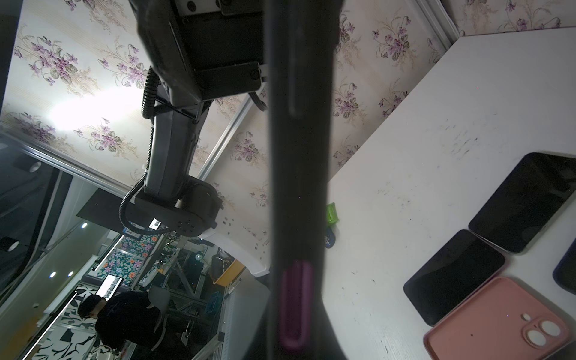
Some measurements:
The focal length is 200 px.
In a list sorted by increasing x-coordinate, would an object exactly at the image centre come after or before the phone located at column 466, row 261? before
If only the right half of the picture were kept, would the part of the pink case located at column 483, row 331 be cropped out? no
